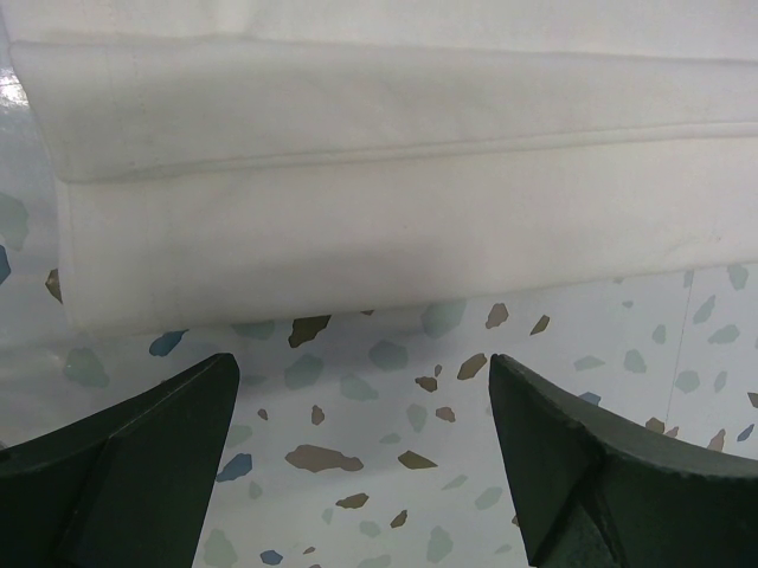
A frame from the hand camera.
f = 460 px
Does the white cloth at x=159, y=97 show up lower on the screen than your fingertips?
no

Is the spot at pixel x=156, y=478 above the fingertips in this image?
no

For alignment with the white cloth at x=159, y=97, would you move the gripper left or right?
left

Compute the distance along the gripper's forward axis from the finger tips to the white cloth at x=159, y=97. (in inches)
roughly 1.8in

